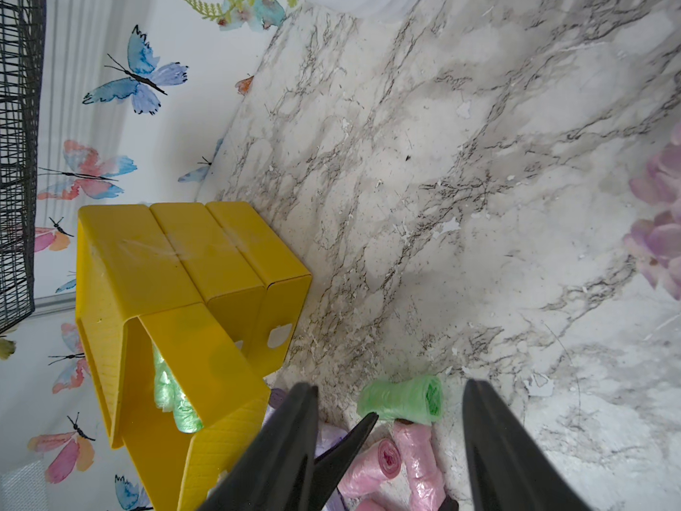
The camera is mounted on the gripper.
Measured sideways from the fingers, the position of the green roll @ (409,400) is 28 millimeters right.
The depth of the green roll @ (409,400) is 335 millimeters.
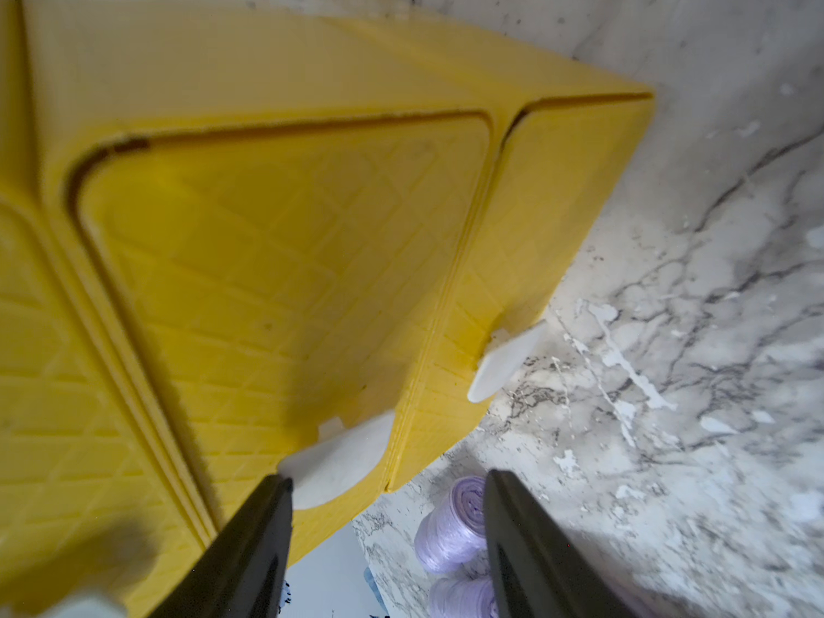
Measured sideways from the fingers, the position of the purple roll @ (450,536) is 47 millimeters right.
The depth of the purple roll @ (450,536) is 246 millimeters.
